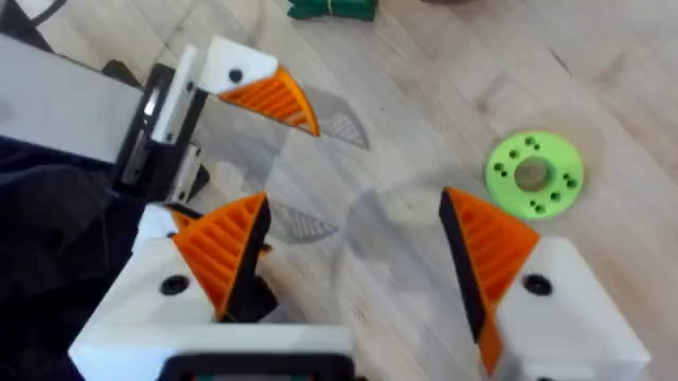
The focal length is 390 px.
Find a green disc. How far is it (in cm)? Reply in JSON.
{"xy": [534, 174], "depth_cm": 39.8}
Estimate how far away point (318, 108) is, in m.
0.447
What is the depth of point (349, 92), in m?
0.438
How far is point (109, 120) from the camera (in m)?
0.262
